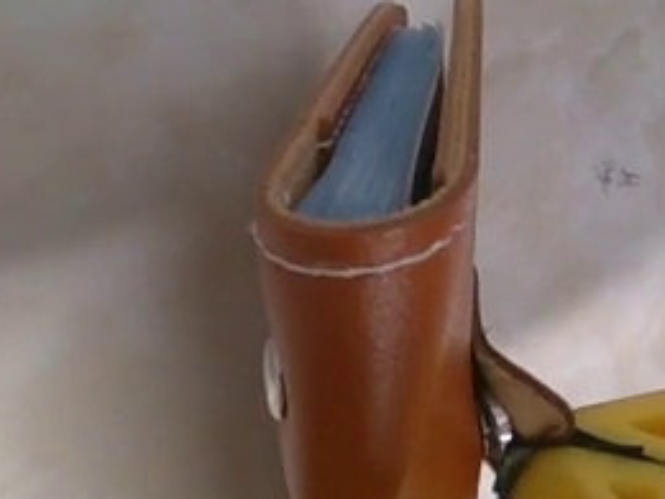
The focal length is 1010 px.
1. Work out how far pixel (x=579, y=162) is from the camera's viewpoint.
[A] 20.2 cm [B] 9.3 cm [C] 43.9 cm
[A]
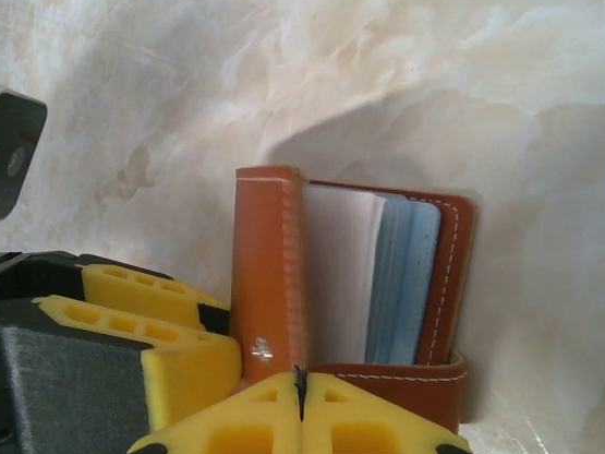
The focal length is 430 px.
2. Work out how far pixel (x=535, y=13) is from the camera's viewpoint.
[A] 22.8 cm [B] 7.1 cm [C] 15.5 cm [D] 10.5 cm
[D]
